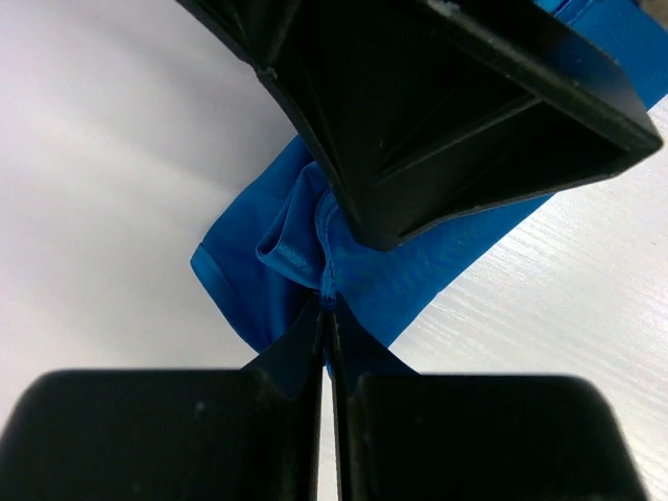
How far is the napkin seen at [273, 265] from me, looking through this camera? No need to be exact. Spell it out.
Five inches.
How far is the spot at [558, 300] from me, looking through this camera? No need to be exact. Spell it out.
Seven inches.
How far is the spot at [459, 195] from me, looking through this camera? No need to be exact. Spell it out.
Four inches.
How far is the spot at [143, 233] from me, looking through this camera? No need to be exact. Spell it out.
Seven inches.
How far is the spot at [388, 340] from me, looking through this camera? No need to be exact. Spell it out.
Six inches.
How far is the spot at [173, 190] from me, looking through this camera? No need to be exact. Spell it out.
Seven inches.
